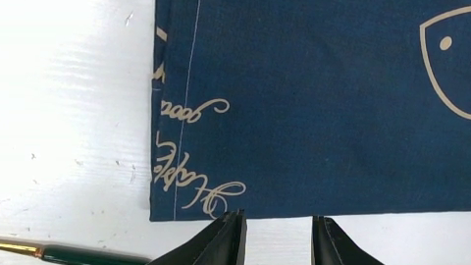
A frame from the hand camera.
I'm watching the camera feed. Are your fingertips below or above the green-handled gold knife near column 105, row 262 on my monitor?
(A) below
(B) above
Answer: B
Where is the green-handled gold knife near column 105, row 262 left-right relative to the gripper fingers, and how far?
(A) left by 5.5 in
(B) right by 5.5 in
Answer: A
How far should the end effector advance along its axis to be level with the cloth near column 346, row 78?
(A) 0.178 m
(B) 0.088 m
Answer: A
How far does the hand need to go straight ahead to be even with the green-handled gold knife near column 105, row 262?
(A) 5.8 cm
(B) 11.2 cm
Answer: A
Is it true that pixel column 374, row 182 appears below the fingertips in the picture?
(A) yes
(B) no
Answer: B
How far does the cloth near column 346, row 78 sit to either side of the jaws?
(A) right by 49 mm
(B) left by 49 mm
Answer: A
